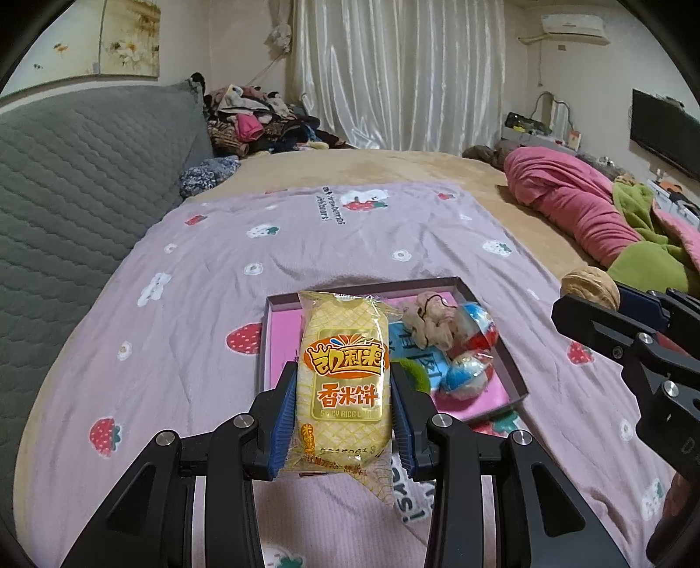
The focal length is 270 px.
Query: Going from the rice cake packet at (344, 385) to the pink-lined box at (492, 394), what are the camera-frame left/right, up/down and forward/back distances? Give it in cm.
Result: Right by 18.2 centimetres; down by 8.4 centimetres; forward by 18.3 centimetres
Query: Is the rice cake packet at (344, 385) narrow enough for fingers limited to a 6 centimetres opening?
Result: Yes
